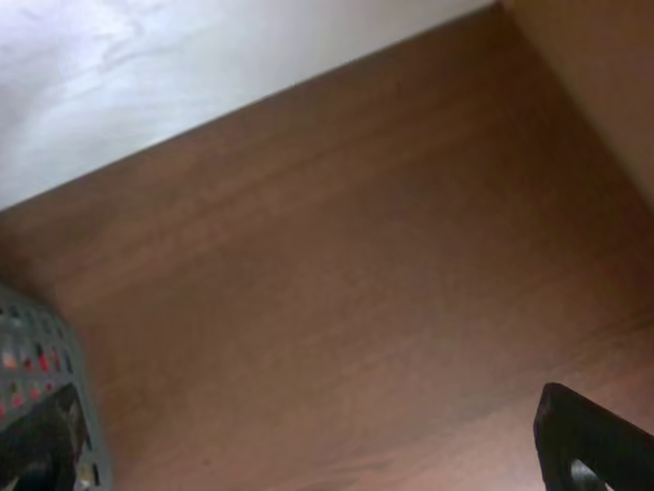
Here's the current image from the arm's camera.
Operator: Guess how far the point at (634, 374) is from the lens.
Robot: I'd estimate 438 mm.
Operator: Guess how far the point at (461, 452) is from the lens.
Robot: I'd estimate 420 mm.
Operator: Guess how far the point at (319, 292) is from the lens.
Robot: I'd estimate 464 mm.
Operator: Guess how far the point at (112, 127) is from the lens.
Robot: I'd estimate 459 mm.
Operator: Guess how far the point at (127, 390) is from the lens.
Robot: I'd estimate 438 mm.
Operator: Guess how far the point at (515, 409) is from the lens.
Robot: I'd estimate 430 mm.
